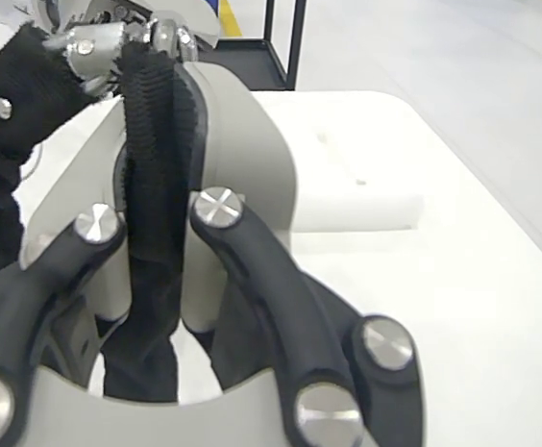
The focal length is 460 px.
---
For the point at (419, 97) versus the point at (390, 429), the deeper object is the point at (419, 97).
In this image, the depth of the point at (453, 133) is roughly 1830 mm.
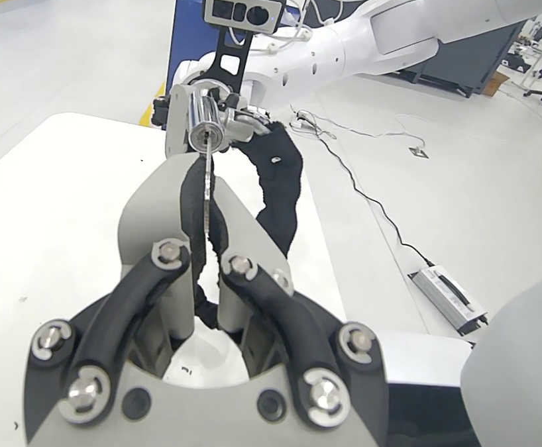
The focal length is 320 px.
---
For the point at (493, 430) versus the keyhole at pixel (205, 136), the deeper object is the point at (493, 430).
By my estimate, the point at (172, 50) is 1006 mm from the camera.
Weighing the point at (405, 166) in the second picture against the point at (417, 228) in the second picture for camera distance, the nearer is the point at (417, 228) in the second picture.
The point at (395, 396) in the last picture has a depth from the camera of 732 mm.
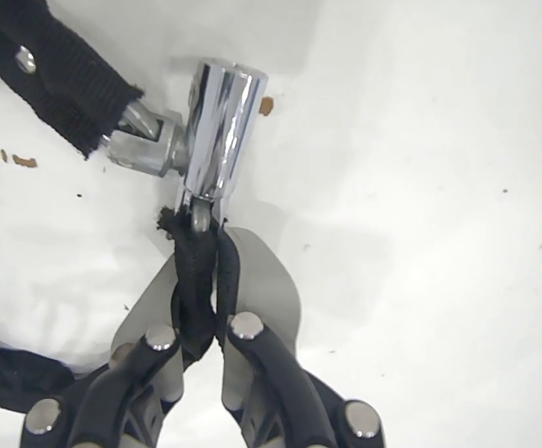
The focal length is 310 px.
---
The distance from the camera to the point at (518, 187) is 128 mm.
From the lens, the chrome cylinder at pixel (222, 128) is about 82 mm away.
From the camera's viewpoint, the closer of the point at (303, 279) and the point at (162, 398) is the point at (162, 398).
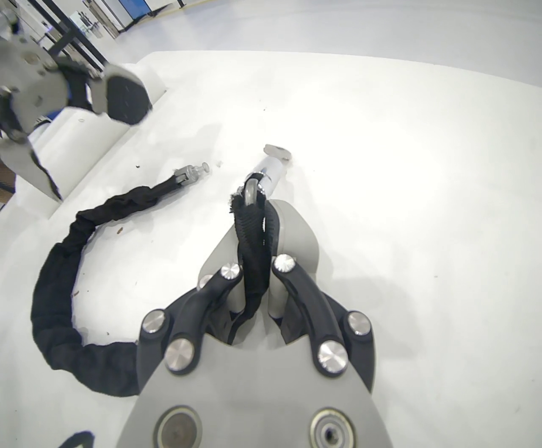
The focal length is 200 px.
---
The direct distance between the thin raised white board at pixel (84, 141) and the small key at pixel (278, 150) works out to 317 mm.
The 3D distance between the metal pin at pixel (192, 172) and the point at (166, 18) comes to 5024 mm.
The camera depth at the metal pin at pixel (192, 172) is 210 mm.
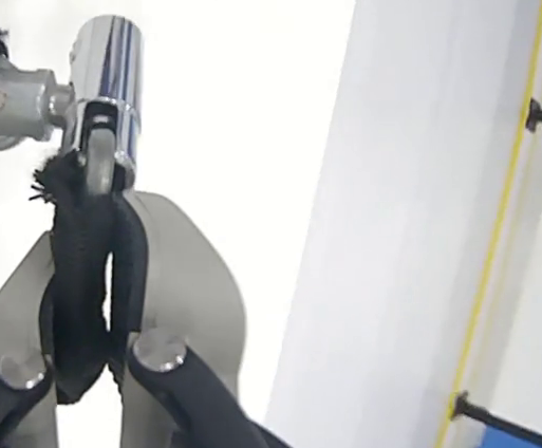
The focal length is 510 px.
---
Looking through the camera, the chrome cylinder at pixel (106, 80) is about 117 mm away.
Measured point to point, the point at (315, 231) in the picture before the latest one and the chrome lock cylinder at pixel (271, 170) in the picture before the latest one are 53 mm apart.
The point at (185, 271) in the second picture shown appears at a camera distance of 86 mm.
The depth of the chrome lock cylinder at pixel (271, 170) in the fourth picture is 140 mm.
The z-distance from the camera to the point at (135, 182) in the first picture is 106 mm.
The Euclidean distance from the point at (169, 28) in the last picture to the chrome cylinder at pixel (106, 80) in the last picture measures 208 mm.
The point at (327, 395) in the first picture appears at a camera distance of 72 mm.
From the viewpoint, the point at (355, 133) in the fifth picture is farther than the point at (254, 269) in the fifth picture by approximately 1253 mm.
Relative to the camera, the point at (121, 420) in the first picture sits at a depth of 66 mm.
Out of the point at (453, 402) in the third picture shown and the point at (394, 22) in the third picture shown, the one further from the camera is the point at (453, 402) in the third picture shown.
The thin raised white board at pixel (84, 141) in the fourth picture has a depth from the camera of 301 mm.
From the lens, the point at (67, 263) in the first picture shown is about 82 mm away.
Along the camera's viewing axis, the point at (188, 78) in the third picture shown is 91 mm out.
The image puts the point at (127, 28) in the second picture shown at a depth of 3053 mm.
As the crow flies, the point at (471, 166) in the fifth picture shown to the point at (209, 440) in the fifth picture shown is 2422 mm.
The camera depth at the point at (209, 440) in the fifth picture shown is 74 mm.
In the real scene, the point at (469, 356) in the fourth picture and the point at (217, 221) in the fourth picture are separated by 181 mm, point to point.
